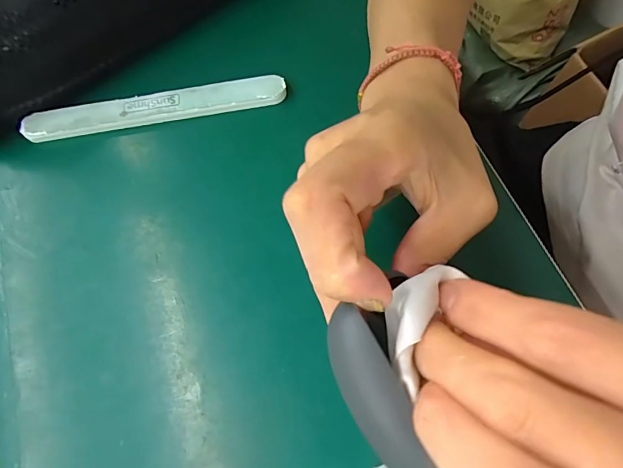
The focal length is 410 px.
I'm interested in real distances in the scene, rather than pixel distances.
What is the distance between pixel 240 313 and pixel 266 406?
5.0 centimetres

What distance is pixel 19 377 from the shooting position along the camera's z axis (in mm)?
214

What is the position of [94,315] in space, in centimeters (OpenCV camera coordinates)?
(-11.8, 4.4, 22.3)

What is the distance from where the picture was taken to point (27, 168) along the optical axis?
26.6 centimetres

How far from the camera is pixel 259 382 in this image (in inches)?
8.11

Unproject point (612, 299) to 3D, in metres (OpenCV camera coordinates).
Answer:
(0.213, 0.046, 0.289)

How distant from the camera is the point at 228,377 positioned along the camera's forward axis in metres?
0.208

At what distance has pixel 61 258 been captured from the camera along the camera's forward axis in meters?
0.240

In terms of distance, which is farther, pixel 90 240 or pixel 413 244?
pixel 90 240

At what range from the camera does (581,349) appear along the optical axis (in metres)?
0.096

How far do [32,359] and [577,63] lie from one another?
0.783 m

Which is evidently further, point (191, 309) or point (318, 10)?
point (318, 10)

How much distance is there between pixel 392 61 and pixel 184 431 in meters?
0.210

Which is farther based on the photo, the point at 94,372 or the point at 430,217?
the point at 94,372

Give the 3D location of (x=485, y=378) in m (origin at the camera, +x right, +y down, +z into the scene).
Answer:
(0.043, 0.035, 0.100)

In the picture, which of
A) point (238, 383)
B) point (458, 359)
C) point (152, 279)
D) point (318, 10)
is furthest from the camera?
point (318, 10)

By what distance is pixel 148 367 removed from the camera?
0.696ft

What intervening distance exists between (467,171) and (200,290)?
0.151 meters

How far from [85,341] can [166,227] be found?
0.245ft

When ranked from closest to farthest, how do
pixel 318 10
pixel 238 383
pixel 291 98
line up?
pixel 238 383, pixel 291 98, pixel 318 10

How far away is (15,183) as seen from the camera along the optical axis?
0.262 m

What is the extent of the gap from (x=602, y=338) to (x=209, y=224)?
19.9 centimetres

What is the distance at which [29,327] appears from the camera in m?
0.224
